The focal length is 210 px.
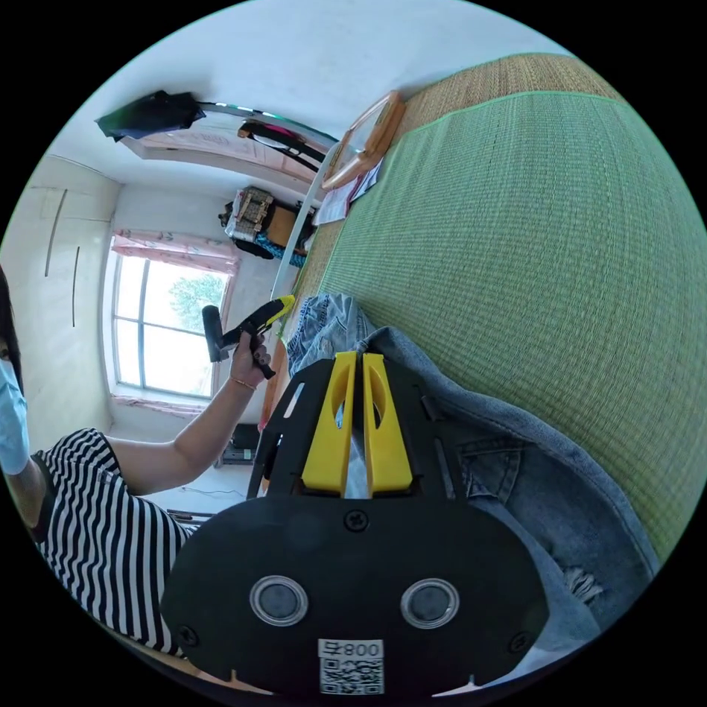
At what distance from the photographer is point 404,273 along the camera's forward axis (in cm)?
42.7

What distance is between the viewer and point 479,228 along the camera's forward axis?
0.905 feet

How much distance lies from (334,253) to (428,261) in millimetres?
521

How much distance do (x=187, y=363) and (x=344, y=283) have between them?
5.036 meters

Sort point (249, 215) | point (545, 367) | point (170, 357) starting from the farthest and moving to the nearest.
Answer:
point (170, 357), point (249, 215), point (545, 367)

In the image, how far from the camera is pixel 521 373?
0.209 m

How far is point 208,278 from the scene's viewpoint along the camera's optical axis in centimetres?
337.5

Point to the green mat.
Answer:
(533, 242)

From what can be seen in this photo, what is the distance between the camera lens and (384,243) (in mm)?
509

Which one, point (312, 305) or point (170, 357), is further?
point (170, 357)

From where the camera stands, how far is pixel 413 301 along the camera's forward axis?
393 mm

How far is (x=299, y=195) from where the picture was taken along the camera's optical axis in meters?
2.289

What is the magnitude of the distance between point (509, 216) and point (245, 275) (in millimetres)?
4171

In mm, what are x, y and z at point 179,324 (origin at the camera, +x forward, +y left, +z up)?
(3561, 3687, 643)

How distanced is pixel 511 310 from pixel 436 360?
14.2 cm

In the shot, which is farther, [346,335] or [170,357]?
[170,357]

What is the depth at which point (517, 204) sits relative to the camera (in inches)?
8.37

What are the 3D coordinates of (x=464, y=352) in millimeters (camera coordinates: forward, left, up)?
(286, -164, 3)
